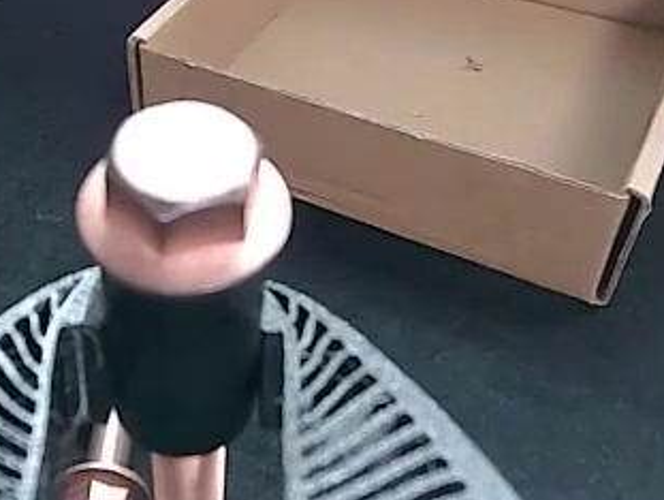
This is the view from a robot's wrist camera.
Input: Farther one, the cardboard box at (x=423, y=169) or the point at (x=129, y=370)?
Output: The cardboard box at (x=423, y=169).
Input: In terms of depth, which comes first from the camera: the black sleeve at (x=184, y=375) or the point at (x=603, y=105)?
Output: The black sleeve at (x=184, y=375).
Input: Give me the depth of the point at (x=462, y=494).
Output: About 9.7 centimeters.
